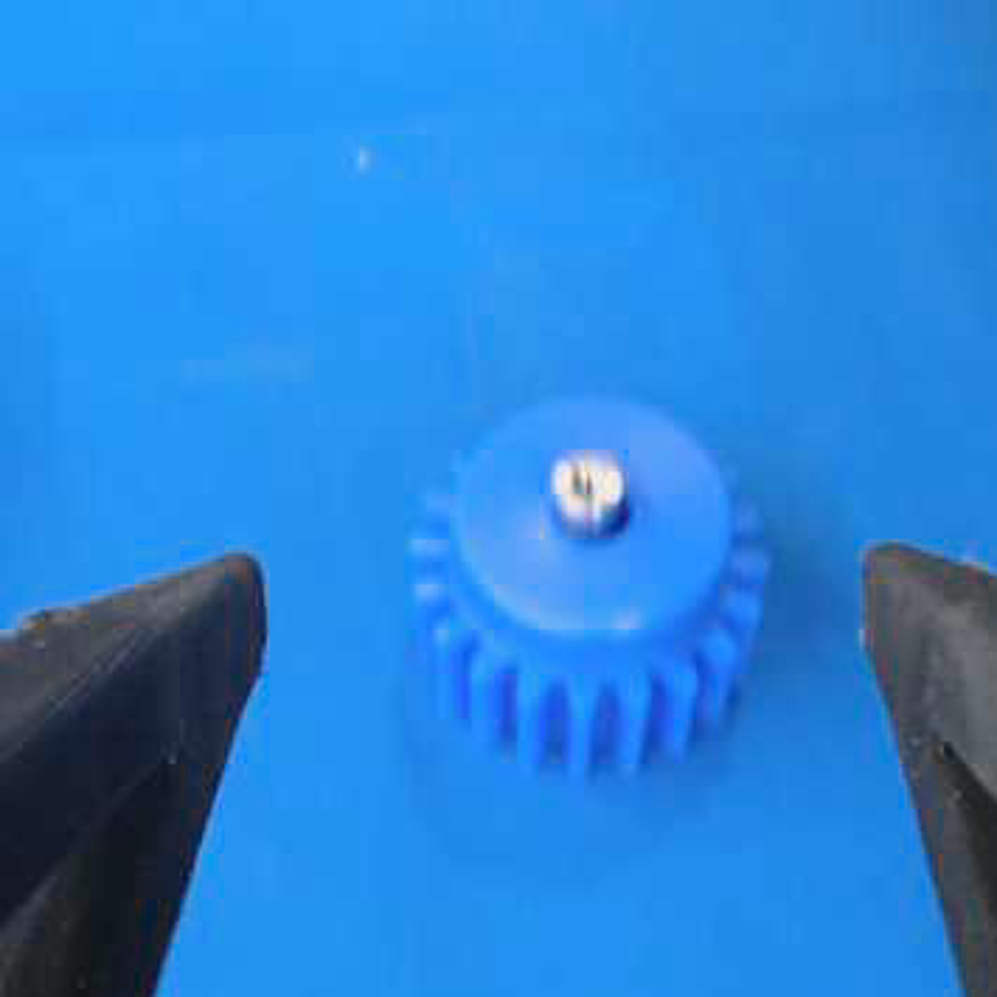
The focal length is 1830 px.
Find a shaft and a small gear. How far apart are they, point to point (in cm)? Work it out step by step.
Shaft: at (585, 487), depth ≈ 30.9 cm
Small gear: at (585, 588), depth ≈ 30.5 cm
Offset across the image ≈ 1.7 cm
Depth offset = 30.9 - 30.5 = 0.4 cm
Total distance = √(offset across the image² + depth offset²) = √(1.7² + 0.4²) = 1.7 cm
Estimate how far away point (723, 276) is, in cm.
39.7
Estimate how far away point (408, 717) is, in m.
0.339
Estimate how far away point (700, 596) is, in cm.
30.7
